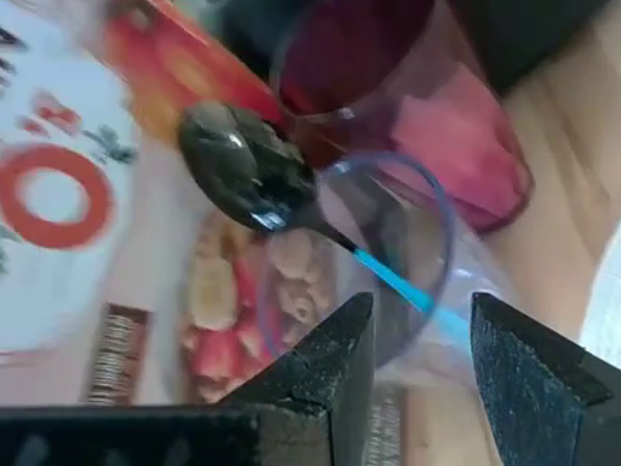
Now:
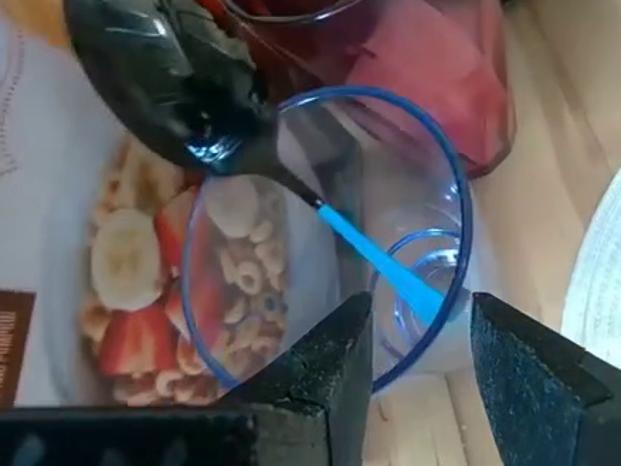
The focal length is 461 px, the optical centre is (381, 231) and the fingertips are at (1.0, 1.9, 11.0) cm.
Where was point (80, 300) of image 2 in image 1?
[180, 320]
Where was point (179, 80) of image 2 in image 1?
[247, 173]
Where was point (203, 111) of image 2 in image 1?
[264, 191]
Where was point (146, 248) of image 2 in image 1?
[226, 285]
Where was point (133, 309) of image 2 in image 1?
[216, 329]
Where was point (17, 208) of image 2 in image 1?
[145, 255]
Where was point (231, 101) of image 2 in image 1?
[284, 183]
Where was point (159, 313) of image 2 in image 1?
[233, 334]
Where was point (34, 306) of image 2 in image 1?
[152, 322]
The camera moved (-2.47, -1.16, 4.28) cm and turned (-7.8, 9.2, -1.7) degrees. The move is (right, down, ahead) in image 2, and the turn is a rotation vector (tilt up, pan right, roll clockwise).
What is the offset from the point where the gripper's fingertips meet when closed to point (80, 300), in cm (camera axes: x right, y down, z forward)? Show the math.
Same point in image 1: (180, 320)
Lens distortion: small
With the camera's turn undone = (180, 320) rotated by (7.8, -9.2, 1.7) degrees = (87, 254)
Parallax in y = 254 - 300 = -46 px
Pixels from centre = 254 - 231 = 23 px
Depth = (focal length * move down - pixels from centre * move ahead) / parallax = (461 * (-1.16) - 23 * 4.28) / (-46) = (-534.76 - 98.44) / (-46) = -633.2 / (-46) = 13.8 cm
Right of the camera = (x - centre x) * depth / focal length = (80 - 381) * 13.8 / 461 = -9.0 cm
Down from the camera = (y - centre y) * depth / focal length = (300 - 231) * 13.8 / 461 = 2.1 cm
Offset = (right, down, depth) - fingertips = (-9.0, 2.1, 13.8) - (1.0, 1.9, 11.0) = (-10.0, 0.2, 2.8) cm
Would the fingertips close on that exact spot? no
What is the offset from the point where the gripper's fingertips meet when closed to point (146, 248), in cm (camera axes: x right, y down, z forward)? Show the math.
Same point in image 1: (226, 285)
Lens distortion: small
With the camera's turn undone = (226, 285) rotated by (7.8, -9.2, 1.7) degrees = (139, 217)
Parallax in y = 217 - 248 = -31 px
Pixels from centre = 217 - 231 = -14 px
Depth = (focal length * move down - pixels from centre * move ahead) / parallax = (461 * (-1.16) - (-14) * 4.28) / (-31) = (-534.76 - (-59.92)) / (-31) = -474.84 / (-31) = 15.3 cm
Right of the camera = (x - centre x) * depth / focal length = (146 - 381) * 15.3 / 461 = -7.8 cm
Down from the camera = (y - centre y) * depth / focal length = (248 - 231) * 15.3 / 461 = 0.6 cm
Offset = (right, down, depth) - fingertips = (-7.8, 0.6, 15.3) - (1.0, 1.9, 11.0) = (-8.8, -1.3, 4.3) cm
Would the fingertips close on that exact spot? no
